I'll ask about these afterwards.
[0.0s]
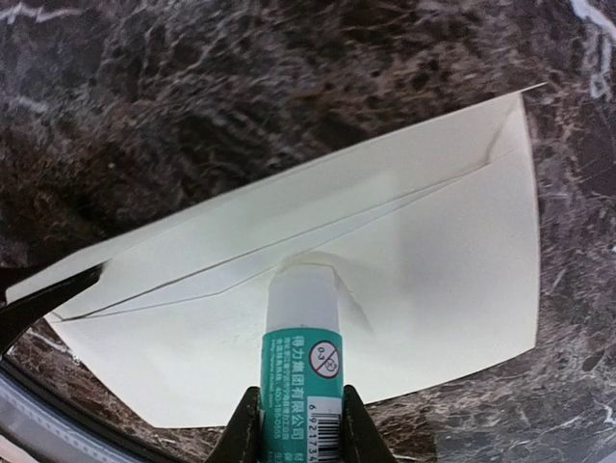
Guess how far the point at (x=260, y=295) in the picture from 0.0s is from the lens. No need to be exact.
4 in
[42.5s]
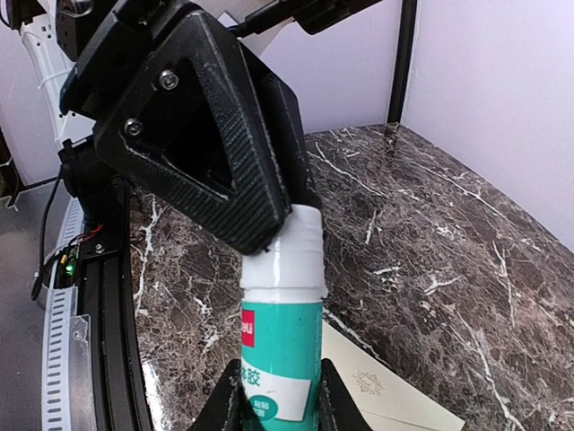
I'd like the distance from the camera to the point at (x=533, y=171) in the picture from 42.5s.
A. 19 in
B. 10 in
A. 19 in
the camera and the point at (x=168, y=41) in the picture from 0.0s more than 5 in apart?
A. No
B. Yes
A. No
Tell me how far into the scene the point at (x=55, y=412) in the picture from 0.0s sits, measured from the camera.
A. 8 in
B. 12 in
A. 8 in
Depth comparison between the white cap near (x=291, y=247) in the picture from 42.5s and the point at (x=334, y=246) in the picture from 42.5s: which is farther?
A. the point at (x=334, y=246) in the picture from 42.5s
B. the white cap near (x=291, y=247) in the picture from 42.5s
A. the point at (x=334, y=246) in the picture from 42.5s
